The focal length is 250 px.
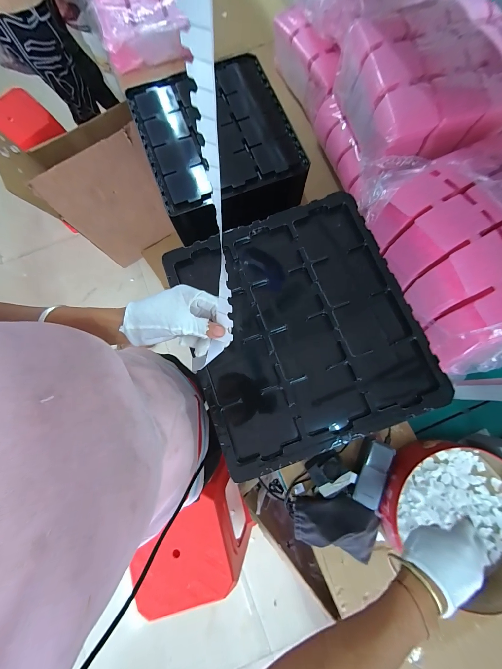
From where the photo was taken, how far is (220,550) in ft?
2.48

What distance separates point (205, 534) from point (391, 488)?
589 millimetres

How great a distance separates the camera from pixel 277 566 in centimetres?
131.7

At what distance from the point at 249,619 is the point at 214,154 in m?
1.66

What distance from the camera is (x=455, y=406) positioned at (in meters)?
0.60

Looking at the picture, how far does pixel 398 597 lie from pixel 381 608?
0.02 meters

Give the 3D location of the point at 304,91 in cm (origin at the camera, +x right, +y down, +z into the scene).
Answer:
(15.4, -70.2, 72.0)

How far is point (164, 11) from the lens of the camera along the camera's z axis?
76.8 centimetres

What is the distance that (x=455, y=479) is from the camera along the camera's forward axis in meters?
0.54

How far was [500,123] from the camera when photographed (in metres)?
0.47

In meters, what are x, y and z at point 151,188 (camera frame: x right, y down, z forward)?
(-0.437, -0.640, 1.096)

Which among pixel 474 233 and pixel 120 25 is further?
pixel 120 25

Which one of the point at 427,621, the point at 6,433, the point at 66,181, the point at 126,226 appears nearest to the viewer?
the point at 6,433

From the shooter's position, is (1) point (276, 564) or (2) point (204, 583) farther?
(1) point (276, 564)

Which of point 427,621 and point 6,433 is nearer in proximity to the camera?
point 6,433

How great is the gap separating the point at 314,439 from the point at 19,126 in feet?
5.80

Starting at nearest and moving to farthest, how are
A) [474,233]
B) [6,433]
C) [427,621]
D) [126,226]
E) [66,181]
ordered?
[6,433] < [427,621] < [474,233] < [66,181] < [126,226]

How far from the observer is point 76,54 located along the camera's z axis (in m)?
1.15

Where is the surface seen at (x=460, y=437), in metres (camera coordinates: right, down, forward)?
(0.485, 0.239, 0.578)

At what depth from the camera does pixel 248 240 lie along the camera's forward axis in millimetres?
426

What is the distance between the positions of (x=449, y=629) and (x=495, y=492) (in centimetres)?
28.2

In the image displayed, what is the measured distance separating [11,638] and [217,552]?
0.81 m

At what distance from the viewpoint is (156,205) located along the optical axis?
1.19 m
